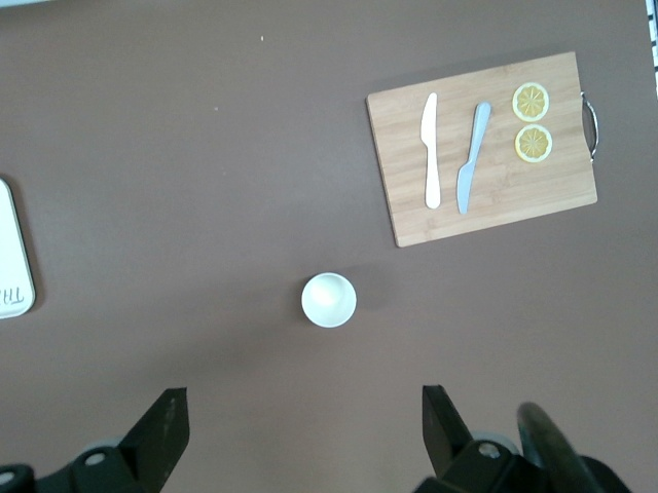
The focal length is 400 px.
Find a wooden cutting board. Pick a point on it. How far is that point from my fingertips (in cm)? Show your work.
Where the fingertips would meet: pixel (305, 392), depth: about 16.4 cm
Wooden cutting board: pixel (484, 150), depth: about 62.5 cm
Ahead = object depth - fingertip depth = 62.5 - 16.4 = 46.1 cm
Right of the fingertips: about 25.3 cm
Down from the fingertips: about -21.4 cm
Straight-line distance = sqrt(ahead^2 + right^2 + down^2) = sqrt(46.1^2 + 25.3^2 + (-21.4)^2) = 56.8 cm
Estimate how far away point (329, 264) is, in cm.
63.6
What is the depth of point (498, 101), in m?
0.62
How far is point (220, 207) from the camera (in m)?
0.62
